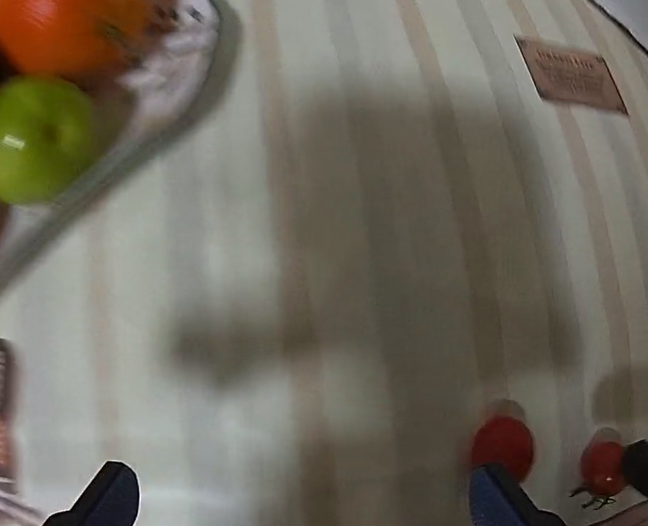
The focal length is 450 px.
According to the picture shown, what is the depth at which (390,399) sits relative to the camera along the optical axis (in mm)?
173

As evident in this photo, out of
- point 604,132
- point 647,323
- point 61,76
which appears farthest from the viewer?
point 604,132

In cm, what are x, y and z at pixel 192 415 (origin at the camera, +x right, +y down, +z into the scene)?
(-5.3, 6.1, 16.6)

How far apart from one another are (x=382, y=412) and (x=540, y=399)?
0.249 ft

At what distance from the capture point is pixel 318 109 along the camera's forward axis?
201mm

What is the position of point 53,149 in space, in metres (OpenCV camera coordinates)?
(-0.098, -0.046, 0.139)

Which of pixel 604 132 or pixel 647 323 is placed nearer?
pixel 647 323

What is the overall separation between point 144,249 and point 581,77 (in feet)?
0.864

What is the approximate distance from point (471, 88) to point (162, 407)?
21.3 centimetres

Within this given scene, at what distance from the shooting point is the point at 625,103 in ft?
0.737

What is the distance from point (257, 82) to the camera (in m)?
0.203

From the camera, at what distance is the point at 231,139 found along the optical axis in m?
0.194

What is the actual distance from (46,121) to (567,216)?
233 mm

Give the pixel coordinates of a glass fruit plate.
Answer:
(183, 67)

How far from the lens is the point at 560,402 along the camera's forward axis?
17.8cm

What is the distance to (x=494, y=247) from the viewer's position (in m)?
0.192

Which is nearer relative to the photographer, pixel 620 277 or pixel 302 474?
pixel 302 474

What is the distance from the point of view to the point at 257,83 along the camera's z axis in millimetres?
202
